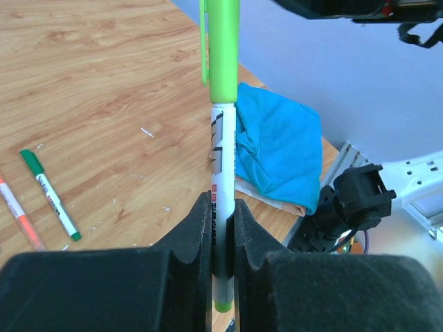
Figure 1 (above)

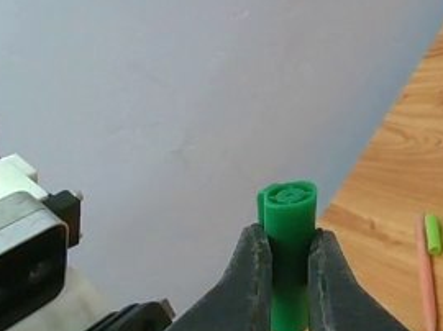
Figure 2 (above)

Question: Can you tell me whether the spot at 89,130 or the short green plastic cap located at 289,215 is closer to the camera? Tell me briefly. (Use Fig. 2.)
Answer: Should be the short green plastic cap located at 289,215.

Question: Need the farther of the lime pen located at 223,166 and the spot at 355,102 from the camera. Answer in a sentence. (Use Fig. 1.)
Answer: The spot at 355,102 sits farther back.

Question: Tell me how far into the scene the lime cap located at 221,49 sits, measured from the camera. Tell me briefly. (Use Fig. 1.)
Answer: 94 mm from the camera.

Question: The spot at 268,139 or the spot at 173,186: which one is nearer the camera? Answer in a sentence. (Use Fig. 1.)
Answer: That would be the spot at 173,186.

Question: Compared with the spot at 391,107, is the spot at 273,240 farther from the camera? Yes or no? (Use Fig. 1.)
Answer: no

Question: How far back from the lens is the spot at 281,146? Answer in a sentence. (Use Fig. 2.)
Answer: It's roughly 822 mm from the lens.

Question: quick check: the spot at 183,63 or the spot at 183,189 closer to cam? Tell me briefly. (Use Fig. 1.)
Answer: Going with the spot at 183,189.

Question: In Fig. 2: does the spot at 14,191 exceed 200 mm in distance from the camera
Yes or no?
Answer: yes

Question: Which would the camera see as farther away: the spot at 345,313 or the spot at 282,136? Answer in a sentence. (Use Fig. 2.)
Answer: The spot at 282,136 is further away.

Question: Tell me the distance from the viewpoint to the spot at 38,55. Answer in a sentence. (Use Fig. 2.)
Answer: It's roughly 729 mm from the lens.

